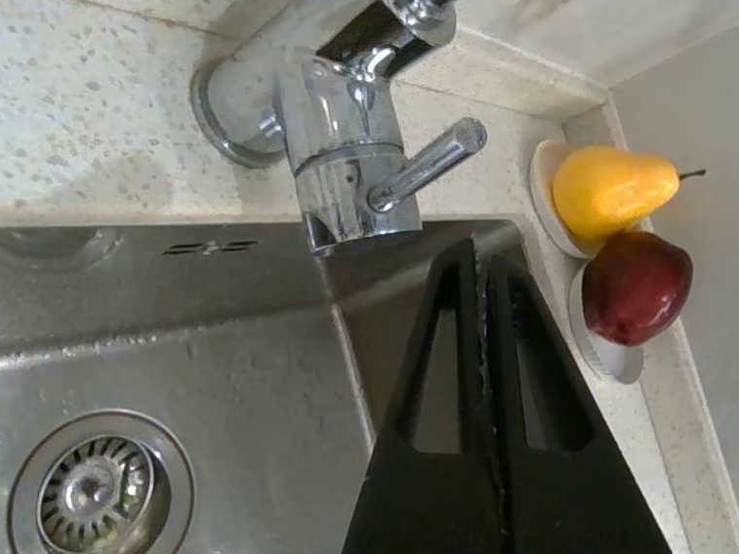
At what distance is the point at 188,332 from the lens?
1.617ft

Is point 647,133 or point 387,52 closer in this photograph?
point 387,52

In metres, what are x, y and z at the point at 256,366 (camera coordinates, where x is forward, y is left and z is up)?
(0.524, 0.091, -0.073)

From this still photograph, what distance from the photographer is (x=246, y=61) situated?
0.875 ft

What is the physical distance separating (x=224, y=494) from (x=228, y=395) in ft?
0.243

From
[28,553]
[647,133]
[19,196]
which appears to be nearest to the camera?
[19,196]

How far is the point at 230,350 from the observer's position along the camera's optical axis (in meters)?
0.514

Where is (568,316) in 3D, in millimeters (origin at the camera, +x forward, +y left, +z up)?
(466, -150, -30)

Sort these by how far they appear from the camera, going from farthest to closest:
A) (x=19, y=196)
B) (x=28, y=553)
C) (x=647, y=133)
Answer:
1. (x=647, y=133)
2. (x=28, y=553)
3. (x=19, y=196)

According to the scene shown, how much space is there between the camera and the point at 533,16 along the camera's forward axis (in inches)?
15.20

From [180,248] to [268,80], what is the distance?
0.094 meters

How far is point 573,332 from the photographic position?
0.462 meters

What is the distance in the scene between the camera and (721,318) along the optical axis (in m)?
0.488

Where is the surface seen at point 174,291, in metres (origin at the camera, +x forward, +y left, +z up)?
(0.383, 0.114, -0.009)

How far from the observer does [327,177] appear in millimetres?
241

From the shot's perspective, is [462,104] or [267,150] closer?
[267,150]

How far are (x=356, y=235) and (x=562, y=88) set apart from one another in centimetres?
32.8

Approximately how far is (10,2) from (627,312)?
400 millimetres

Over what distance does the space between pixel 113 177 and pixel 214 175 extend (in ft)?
0.153

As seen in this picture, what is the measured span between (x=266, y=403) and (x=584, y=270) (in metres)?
0.274

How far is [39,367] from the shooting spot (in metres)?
0.411

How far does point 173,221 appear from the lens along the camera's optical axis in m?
0.261

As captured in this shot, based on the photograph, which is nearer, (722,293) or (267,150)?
(267,150)
